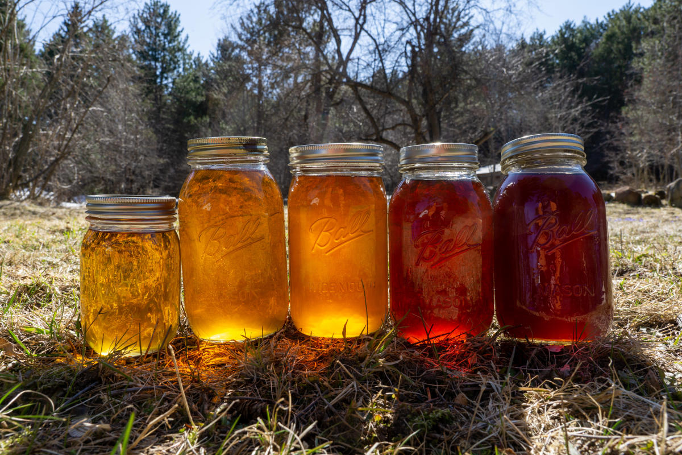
In camera coordinates, the jar filled with orange amber syrup near (231, 242) has a depth of 0.474 m.
In camera coordinates, the glass jar near (551, 243) has a depth of 0.446 m.
In camera coordinates, pixel (585, 196) has a depth of 0.450 m.
In camera coordinates, the silver metal jar lid near (336, 153) has a depth of 0.466 m.
In camera coordinates, pixel (204, 277) has a depth of 0.479 m.
